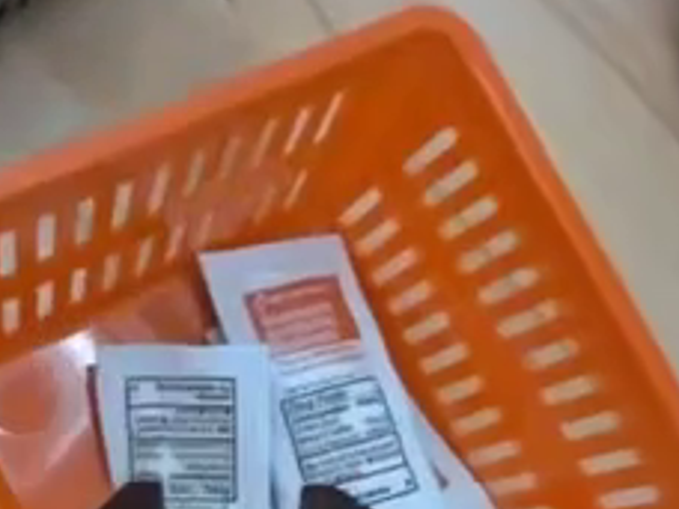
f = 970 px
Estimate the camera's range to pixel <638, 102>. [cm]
Looking through the camera, pixel <638, 102> is about 26.6cm away.
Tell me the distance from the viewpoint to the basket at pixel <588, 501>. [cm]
In this image, the depth of the basket at pixel <588, 501> is roughly 18.7cm.
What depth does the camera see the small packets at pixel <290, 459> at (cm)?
The small packets at pixel <290, 459> has a depth from the camera of 19.2cm.
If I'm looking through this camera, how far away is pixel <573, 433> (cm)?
Pixel <573, 433> has a depth from the camera of 18.4cm.
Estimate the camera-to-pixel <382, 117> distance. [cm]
The z-distance from the camera to pixel <382, 117> is 18.8cm.
